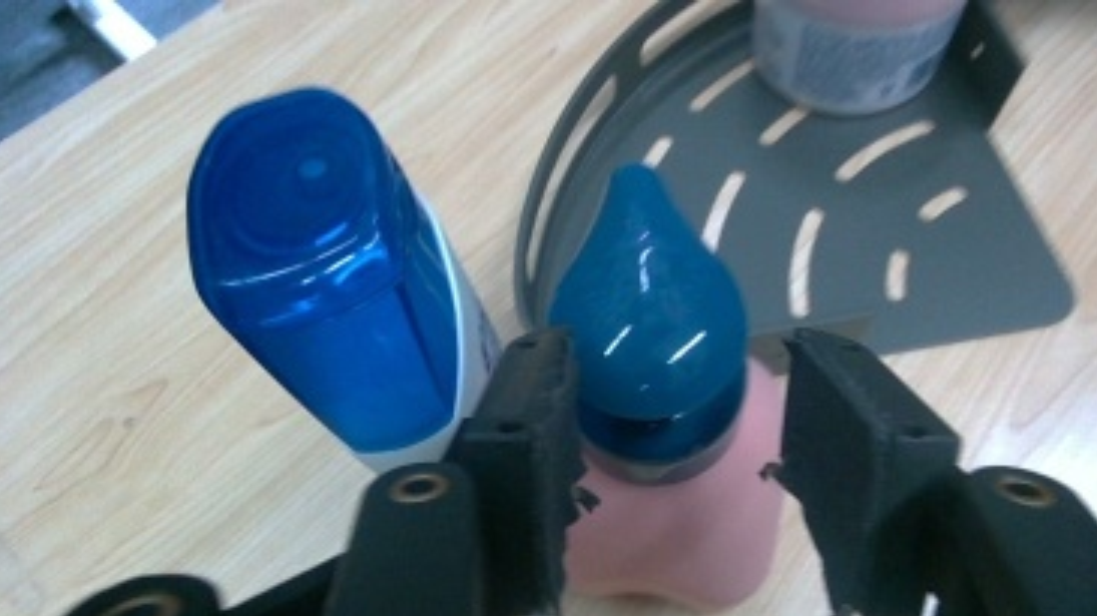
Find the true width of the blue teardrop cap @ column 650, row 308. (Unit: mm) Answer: 27 millimeters
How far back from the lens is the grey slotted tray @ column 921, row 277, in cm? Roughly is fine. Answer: 27 centimeters
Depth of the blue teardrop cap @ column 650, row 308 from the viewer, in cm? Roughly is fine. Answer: 10 centimeters
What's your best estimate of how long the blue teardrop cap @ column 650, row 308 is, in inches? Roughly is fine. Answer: 2 inches
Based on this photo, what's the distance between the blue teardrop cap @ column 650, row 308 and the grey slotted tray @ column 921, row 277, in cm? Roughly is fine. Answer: 22 centimeters
